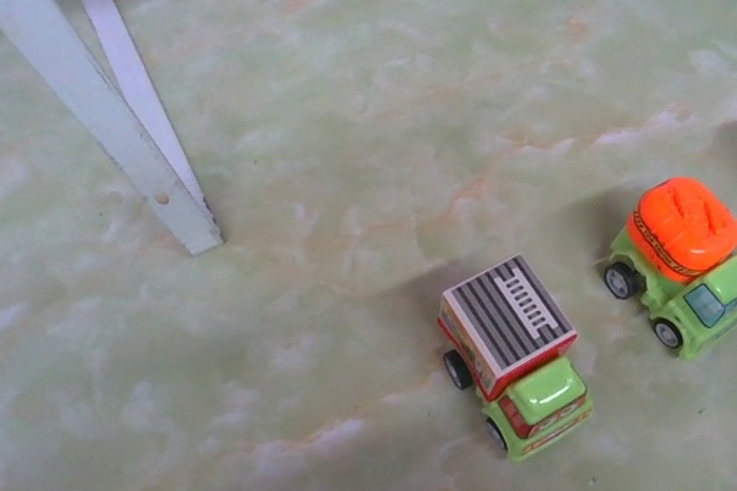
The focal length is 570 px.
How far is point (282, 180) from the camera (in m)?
0.209
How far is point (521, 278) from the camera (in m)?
0.156
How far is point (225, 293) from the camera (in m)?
0.192
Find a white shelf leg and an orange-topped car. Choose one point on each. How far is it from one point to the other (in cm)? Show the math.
White shelf leg: at (22, 9), depth ≈ 10.8 cm
Orange-topped car: at (675, 258), depth ≈ 16.5 cm
Gap across the image ≈ 15.5 cm
Depth gap = 16.5 - 10.8 = 5.7 cm
Total distance = sqrt(gap across the image^2 + depth gap^2) = sqrt(15.5^2 + 5.7^2) = 16.5 cm
